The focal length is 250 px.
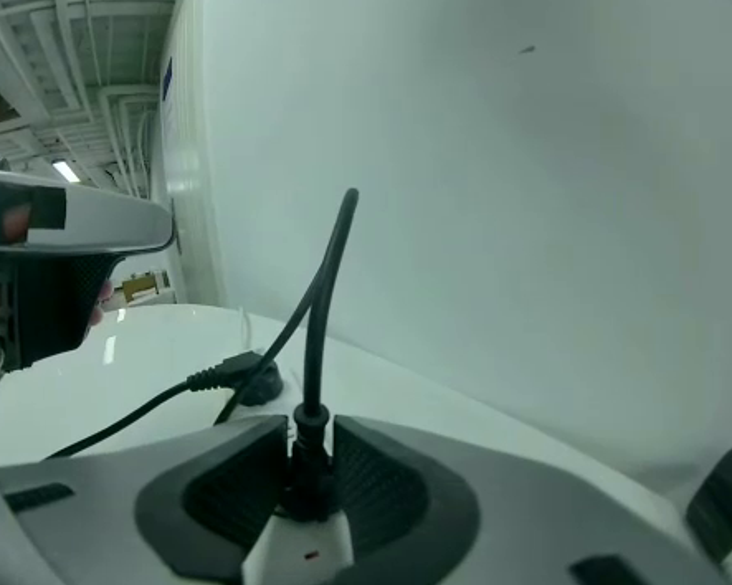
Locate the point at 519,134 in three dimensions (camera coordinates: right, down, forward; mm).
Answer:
(100, -97, 136)

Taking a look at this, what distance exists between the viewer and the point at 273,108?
0.30 metres

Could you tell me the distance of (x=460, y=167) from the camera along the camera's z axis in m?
0.17

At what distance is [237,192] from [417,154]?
41.1 cm

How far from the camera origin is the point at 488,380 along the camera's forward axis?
7.68 inches

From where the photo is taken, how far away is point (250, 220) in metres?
0.42

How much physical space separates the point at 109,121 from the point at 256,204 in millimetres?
2405

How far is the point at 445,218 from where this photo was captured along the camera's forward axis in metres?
0.19

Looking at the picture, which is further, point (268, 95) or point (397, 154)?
point (268, 95)

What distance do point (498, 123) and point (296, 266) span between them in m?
0.28

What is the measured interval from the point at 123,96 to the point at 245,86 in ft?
6.61

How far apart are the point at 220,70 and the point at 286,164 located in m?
0.43

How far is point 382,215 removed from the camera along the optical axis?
0.739ft

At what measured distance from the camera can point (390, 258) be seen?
0.761 feet

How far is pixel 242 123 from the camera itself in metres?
0.38

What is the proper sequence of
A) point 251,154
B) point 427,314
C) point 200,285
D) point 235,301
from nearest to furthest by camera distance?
1. point 427,314
2. point 251,154
3. point 235,301
4. point 200,285

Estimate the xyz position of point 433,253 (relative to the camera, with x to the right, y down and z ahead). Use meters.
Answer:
(0.055, -0.031, 0.202)

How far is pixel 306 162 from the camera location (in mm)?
276

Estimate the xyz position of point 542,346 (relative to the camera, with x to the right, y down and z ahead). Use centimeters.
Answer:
(12.4, 3.6, 16.2)

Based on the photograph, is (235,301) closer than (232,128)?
No

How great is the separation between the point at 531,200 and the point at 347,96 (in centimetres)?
19.1

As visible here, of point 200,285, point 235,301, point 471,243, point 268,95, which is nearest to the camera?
point 471,243
